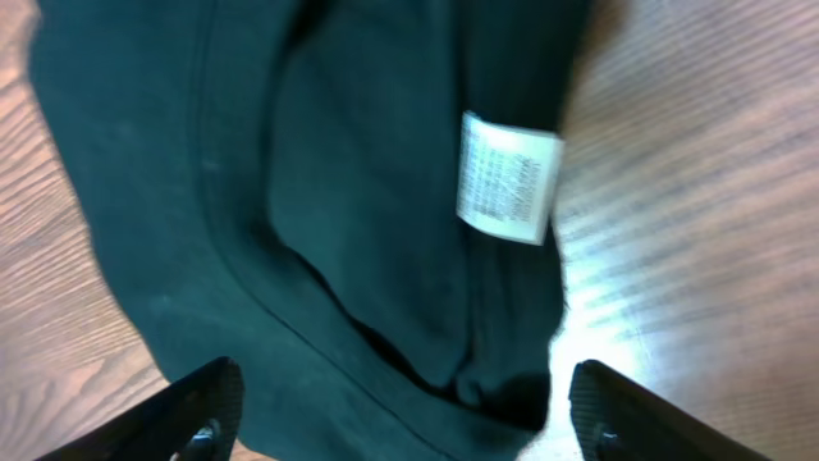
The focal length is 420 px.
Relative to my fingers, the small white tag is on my right.
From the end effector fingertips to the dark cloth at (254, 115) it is 128 mm.
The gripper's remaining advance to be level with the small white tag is 70 mm.
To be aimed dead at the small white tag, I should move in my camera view up.
